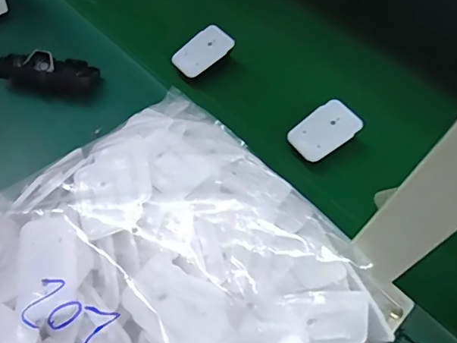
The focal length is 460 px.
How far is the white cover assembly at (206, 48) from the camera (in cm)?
53.9
